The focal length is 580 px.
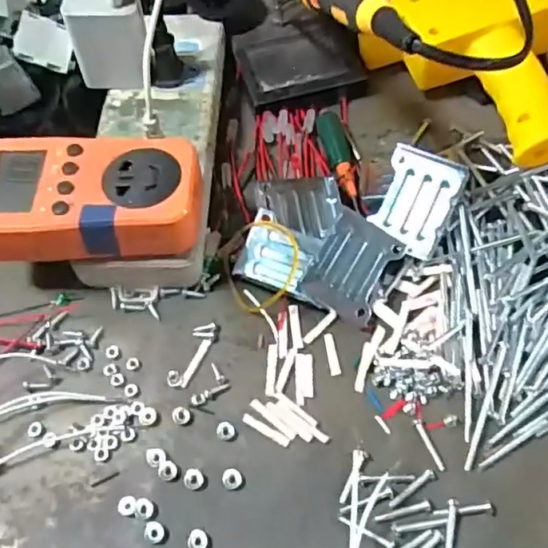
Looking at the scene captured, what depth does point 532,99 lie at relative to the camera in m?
0.360

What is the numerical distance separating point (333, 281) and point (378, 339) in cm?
4.1

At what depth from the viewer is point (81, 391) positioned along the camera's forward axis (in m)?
0.314

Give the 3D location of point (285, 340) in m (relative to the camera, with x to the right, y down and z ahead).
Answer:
(0.007, 0.038, 0.328)

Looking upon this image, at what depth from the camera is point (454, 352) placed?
317 mm

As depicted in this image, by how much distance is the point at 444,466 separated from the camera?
11.40 inches

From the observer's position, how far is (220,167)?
1.294ft

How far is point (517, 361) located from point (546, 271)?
6.1 cm

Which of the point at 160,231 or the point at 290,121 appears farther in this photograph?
the point at 290,121

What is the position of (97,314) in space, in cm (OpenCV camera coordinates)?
(-10.3, 2.4, 33.8)

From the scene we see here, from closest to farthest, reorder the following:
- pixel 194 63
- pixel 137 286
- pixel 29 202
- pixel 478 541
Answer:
pixel 478 541 < pixel 29 202 < pixel 137 286 < pixel 194 63

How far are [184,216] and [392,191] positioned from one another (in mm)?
134

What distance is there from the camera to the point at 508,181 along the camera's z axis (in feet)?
1.210

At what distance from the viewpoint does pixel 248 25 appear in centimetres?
45.1

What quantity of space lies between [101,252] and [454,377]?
0.201 m

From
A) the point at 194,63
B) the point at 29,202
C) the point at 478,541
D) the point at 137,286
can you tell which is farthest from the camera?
the point at 194,63

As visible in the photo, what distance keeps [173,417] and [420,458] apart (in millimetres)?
128

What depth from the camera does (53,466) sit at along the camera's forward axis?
29.6 centimetres

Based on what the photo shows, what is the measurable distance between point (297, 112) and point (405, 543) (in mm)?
286

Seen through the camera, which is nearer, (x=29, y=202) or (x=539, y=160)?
(x=29, y=202)

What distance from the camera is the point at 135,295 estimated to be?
0.342 meters

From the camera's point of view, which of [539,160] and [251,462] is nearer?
[251,462]

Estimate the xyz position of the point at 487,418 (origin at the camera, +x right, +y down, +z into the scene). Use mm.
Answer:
(110, 74, 301)
